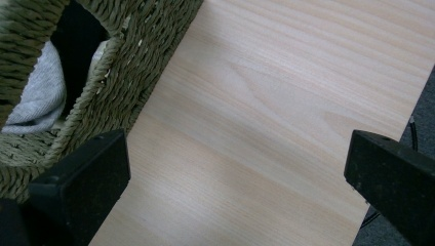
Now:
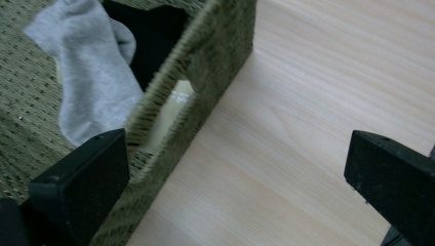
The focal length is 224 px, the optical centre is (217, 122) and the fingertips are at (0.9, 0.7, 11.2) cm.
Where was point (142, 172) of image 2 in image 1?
[50, 150]
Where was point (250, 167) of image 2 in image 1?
[211, 137]
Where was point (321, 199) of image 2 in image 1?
[296, 166]
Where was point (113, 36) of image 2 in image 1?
out of view
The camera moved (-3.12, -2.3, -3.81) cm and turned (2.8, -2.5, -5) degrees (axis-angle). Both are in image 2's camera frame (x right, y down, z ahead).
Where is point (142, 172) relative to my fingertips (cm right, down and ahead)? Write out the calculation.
Match in image 1: (50, 150)
Lens distortion: small
With the camera's turn undone = (50, 150) rotated by (-2.8, 2.5, 5) degrees = (62, 146)
Shift in x = 62 - 142 = -80 px
Pixels from centre = 62 - 217 = -155 px
Depth = (focal length × move right - pixels from centre × move ahead) / shift = (224 × (-3.12) - (-155) × (-3.81)) / (-80) = (-698.88 - 590.55) / (-80) = -1289.43 / (-80) = 16.1 cm
Right of the camera = (x - centre x) × depth / focal length = (142 - 217) × 16.1 / 224 = -5.4 cm
Down from the camera = (y - centre y) × depth / focal length = (172 - 122) × 16.1 / 224 = 3.6 cm
Offset = (right, down, depth) - fingertips = (-5.4, 3.6, 16.1) - (0.9, 0.7, 11.2) = (-6.3, 2.9, 4.9) cm
Between the fingers? no
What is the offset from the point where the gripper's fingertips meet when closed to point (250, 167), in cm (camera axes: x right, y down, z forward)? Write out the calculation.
Match in image 1: (211, 137)
Lens distortion: small
With the camera's turn undone = (211, 137) rotated by (-2.8, 2.5, 5) degrees = (219, 148)
Shift in x = 219 - 250 = -31 px
Pixels from centre = 219 - 217 = 2 px
Depth = (focal length × move right - pixels from centre × move ahead) / shift = (224 × (-3.12) - 2 × (-3.81)) / (-31) = (-698.88 - (-7.62)) / (-31) = -691.26 / (-31) = 22.3 cm
Right of the camera = (x - centre x) × depth / focal length = (250 - 217) × 22.3 / 224 = 3.3 cm
Down from the camera = (y - centre y) × depth / focal length = (167 - 122) × 22.3 / 224 = 4.5 cm
Offset = (right, down, depth) - fingertips = (3.3, 4.5, 22.3) - (0.9, 0.7, 11.2) = (2.4, 3.8, 11.1) cm
Between the fingers? no
